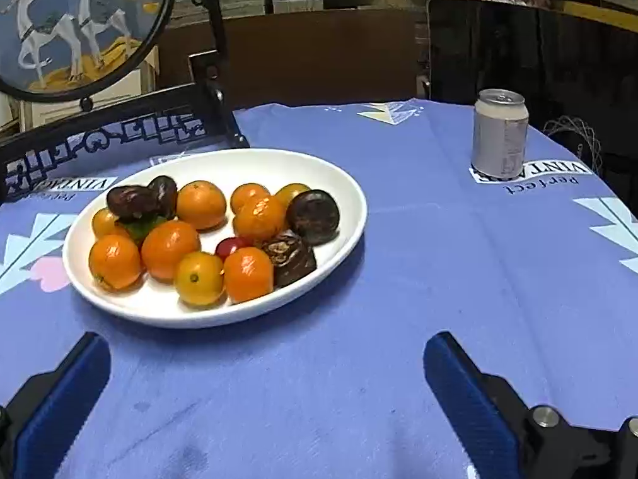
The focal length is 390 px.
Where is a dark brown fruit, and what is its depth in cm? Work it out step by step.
Pixel: (313, 214)
Edges: (293, 197), (336, 233)
Size in pixels = sqrt((336 - 293)^2 + (233 - 197)^2) = 56 px
Real size: about 4.3 cm
Distance = focal length * real size / size in pixels = 390 * 4.3 / 56 = 29.9 cm
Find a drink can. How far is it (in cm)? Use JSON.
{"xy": [502, 114], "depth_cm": 33.6}
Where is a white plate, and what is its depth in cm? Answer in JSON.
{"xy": [155, 302], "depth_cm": 26.7}
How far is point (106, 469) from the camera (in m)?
0.17
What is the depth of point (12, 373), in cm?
22.4
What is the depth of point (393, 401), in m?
0.19
